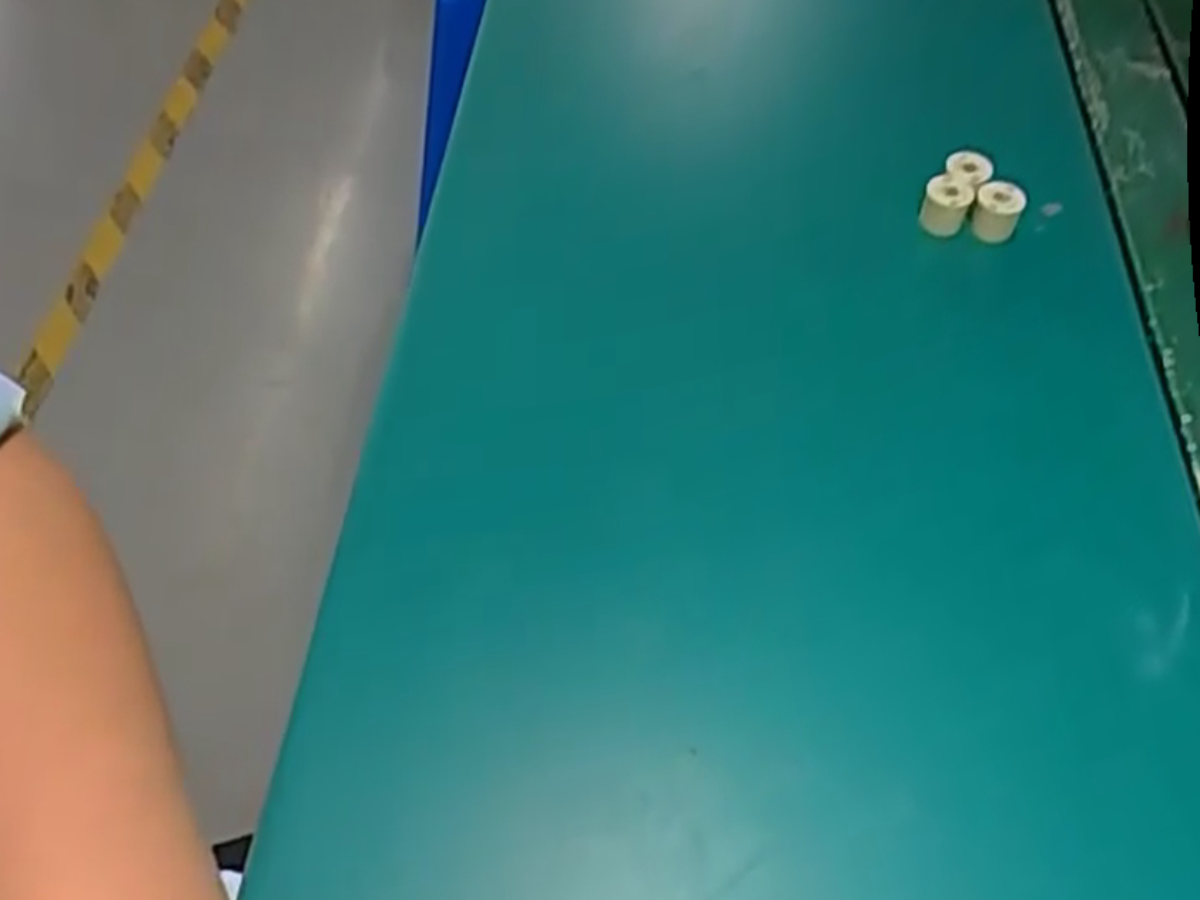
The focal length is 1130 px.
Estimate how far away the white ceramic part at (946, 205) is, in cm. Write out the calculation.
Endpoints: (956, 178), (930, 235)
Real span ≈ 2.8 cm
Apparent span = √((956 - 930)² + (235 - 178)²) = 63 px
Distance = focal length · real span / apparent span = 1130 · 2.8 / 63 = 50.2 cm
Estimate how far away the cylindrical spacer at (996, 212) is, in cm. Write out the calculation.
Endpoints: (998, 179), (998, 244)
Real span ≈ 2.8 cm
Apparent span = 244 - 179 = 65 px
Distance = focal length · real span / apparent span = 1130 · 2.8 / 65 = 48.7 cm
